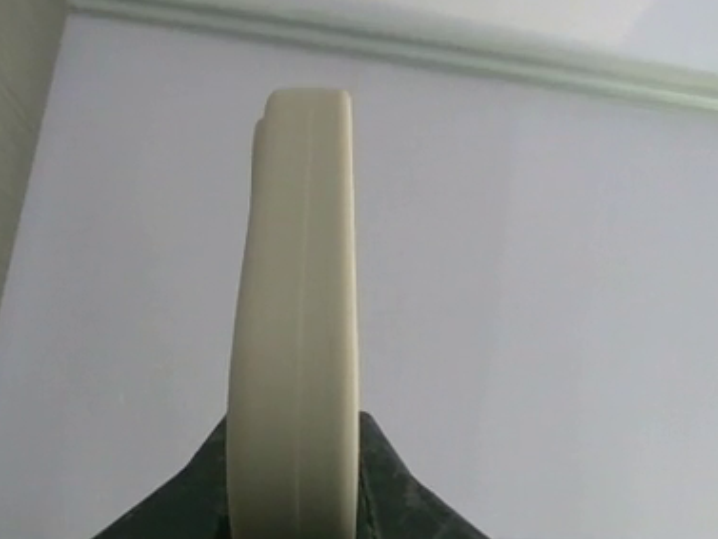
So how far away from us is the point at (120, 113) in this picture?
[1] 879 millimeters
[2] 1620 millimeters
1

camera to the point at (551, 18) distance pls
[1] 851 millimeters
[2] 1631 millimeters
1

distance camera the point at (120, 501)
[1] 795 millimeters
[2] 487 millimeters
1

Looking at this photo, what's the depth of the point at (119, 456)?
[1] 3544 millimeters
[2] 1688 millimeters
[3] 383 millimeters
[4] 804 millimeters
4

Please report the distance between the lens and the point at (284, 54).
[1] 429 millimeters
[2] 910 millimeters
2

